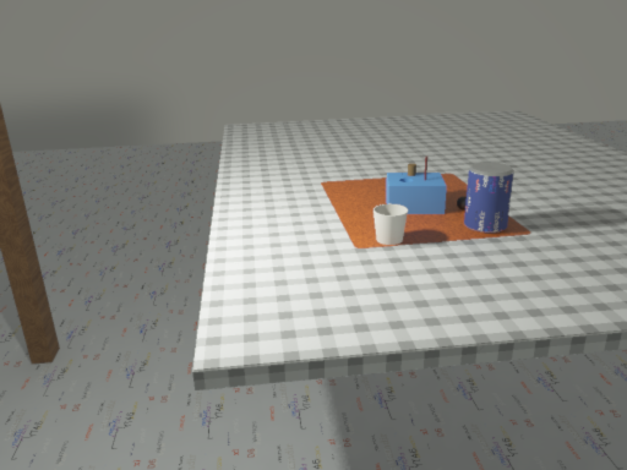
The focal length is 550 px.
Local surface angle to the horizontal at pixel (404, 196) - 90°
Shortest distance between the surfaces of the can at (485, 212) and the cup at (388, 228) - 12 centimetres
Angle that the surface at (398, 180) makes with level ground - 3°
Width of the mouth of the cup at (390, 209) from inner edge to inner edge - 5 centimetres
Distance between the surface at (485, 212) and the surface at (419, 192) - 14 centimetres
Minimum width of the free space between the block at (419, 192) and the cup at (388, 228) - 10 centimetres
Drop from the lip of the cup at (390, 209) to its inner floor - 5 centimetres
